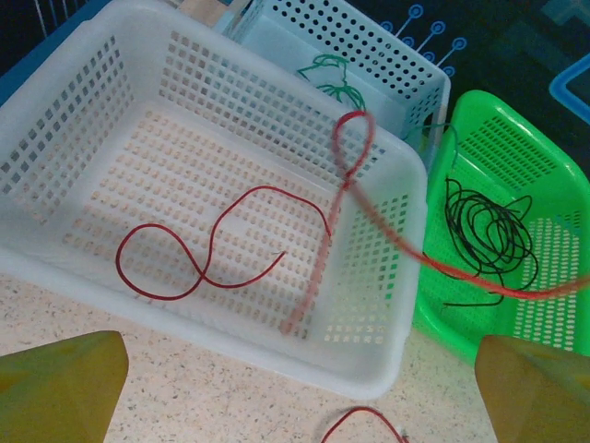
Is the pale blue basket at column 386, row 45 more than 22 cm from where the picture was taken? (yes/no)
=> Yes.
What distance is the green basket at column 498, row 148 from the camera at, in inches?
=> 21.9 in.
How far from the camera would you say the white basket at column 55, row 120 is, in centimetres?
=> 28.4 cm.
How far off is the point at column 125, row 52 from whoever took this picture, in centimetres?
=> 33.6 cm.
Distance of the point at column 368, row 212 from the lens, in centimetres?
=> 42.2 cm.
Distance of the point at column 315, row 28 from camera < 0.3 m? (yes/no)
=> No.
